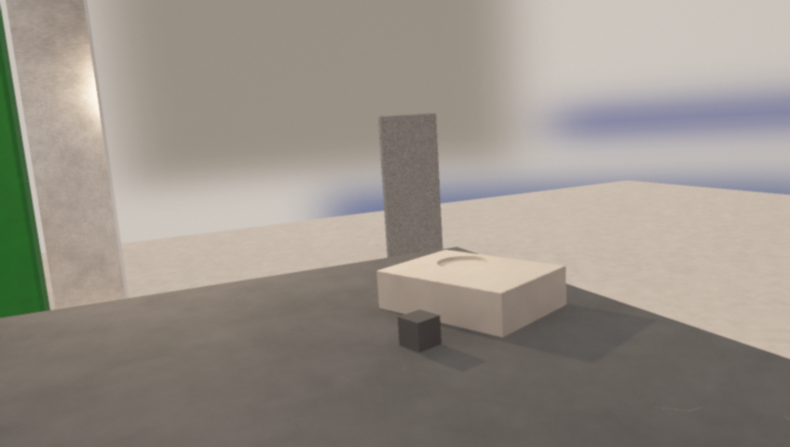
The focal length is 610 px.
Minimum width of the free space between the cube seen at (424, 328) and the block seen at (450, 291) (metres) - 0.033 m
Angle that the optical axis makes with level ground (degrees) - 10°
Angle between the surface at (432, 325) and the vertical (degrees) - 0°
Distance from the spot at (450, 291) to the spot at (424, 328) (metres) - 0.055 m
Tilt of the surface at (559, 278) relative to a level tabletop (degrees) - 90°
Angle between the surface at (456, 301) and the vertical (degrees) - 0°
